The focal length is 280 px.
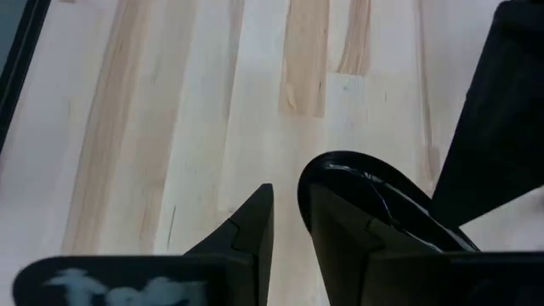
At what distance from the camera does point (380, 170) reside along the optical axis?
11.8cm

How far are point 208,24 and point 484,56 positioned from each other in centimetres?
24.6

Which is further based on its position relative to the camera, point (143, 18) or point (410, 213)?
point (143, 18)

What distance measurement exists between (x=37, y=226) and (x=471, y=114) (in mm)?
295

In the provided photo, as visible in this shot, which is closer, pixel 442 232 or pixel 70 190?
pixel 442 232

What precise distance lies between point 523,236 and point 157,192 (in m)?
0.32

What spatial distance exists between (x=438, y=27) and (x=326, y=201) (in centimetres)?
29.5

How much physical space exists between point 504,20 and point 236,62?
22.0 cm

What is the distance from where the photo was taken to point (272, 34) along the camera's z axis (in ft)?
0.90

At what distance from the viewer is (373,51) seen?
278 mm

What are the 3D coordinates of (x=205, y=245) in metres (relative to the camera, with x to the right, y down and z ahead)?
(-0.015, 0.021, 0.063)

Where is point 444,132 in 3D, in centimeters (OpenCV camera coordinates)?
(16.7, -1.8, 26.3)

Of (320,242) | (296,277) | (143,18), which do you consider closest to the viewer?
(320,242)

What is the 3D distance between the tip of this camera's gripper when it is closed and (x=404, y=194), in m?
0.04

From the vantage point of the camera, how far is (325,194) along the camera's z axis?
0.308 ft

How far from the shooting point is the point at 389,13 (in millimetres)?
289

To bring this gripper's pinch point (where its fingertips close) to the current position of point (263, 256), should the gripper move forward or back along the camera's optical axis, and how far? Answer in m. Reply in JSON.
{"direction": "back", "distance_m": 0.039}

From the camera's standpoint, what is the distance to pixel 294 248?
23.0 cm

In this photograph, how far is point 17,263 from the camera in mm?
214

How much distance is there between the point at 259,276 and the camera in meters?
0.06

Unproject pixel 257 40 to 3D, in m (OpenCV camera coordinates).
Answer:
(-0.013, -0.108, 0.272)

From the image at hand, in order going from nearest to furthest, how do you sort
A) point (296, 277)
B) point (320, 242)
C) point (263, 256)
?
1. point (263, 256)
2. point (320, 242)
3. point (296, 277)

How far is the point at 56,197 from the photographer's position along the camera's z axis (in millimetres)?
227

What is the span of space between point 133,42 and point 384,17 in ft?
0.84

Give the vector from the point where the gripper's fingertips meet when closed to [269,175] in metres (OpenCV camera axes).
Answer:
(-0.011, 0.003, 0.134)

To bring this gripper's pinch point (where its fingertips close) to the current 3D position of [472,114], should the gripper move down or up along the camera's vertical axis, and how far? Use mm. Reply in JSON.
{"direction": "up", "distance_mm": 31}
